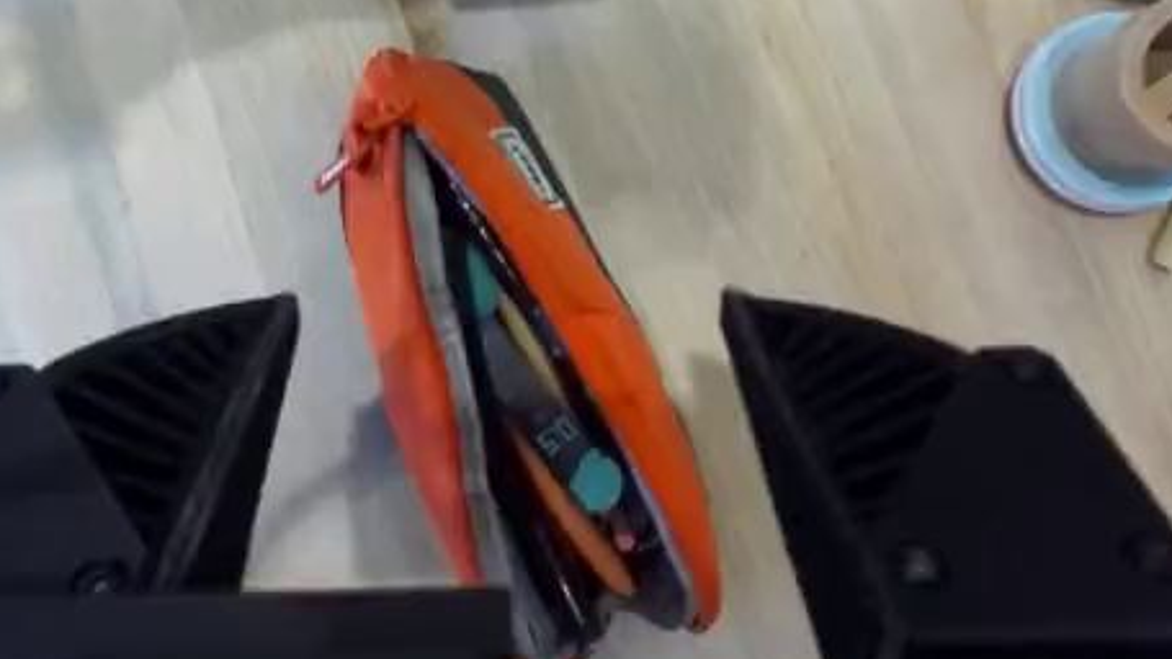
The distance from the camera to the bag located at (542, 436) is 34.6 centimeters.
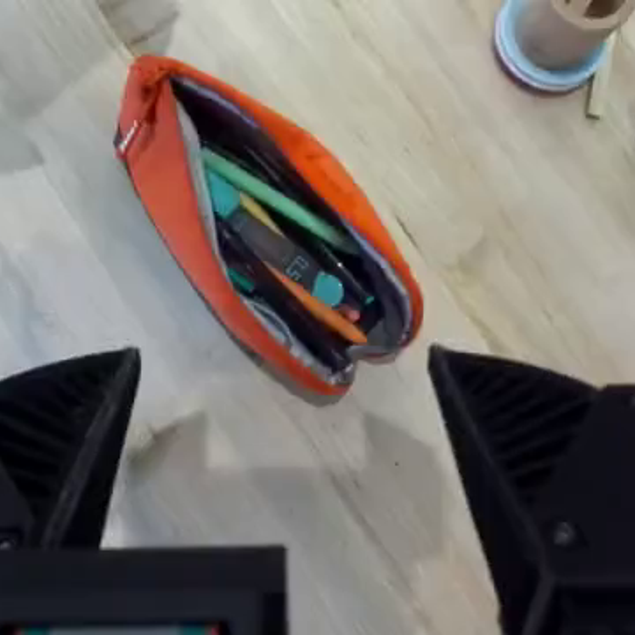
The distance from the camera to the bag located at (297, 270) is 38.6 centimeters.
